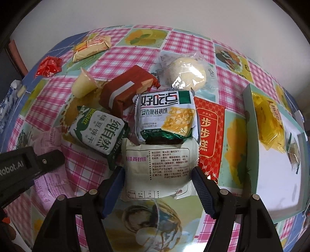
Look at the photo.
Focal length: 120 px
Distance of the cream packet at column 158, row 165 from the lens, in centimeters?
10.6

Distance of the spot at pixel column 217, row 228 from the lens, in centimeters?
4.2

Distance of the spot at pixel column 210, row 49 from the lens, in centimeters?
22.8

